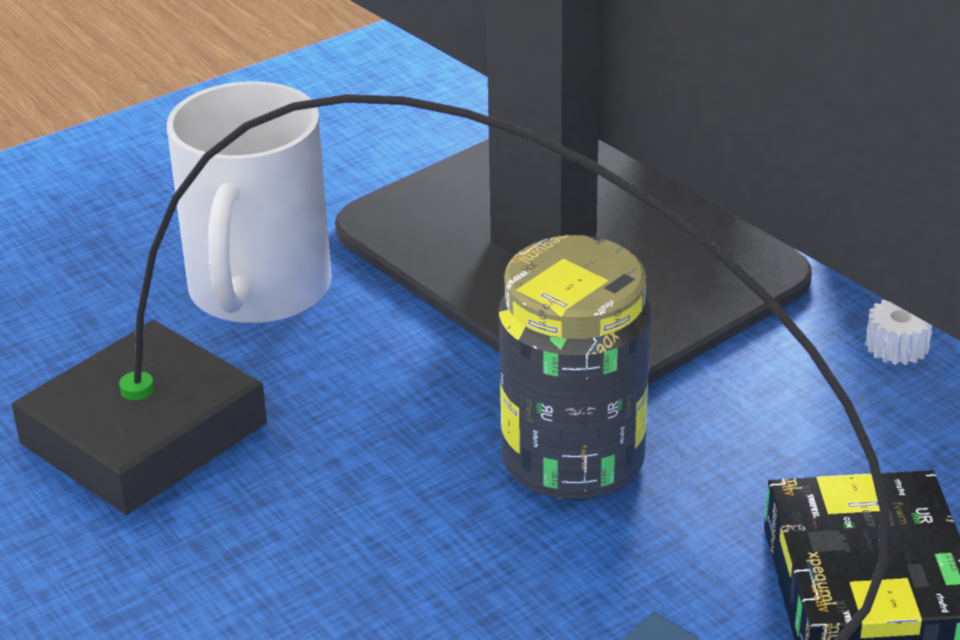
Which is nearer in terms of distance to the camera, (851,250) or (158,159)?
(851,250)

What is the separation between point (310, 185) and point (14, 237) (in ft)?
0.641

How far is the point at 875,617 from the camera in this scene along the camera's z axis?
78.4 cm

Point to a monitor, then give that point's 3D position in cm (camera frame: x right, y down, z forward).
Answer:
(708,115), at (10.5, -9.4, 90.6)

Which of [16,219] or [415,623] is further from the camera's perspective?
[16,219]

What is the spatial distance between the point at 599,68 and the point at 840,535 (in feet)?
0.870

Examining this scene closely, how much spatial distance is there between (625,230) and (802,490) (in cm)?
24.3

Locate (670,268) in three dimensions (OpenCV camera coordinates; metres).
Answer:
(0.099, -0.027, 1.019)

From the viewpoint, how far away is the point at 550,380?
0.844 m

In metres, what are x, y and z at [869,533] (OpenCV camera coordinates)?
(0.163, 0.090, 0.824)

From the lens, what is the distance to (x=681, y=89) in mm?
914

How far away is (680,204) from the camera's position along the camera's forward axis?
3.502ft

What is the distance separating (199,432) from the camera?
900 millimetres

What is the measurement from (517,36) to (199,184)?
171 mm

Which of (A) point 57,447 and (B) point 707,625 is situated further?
(A) point 57,447

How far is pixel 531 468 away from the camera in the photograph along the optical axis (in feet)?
2.885

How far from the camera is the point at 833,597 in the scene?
79.4 centimetres

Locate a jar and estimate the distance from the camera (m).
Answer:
[574, 367], 0.837 m

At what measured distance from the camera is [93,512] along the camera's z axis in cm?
88.9
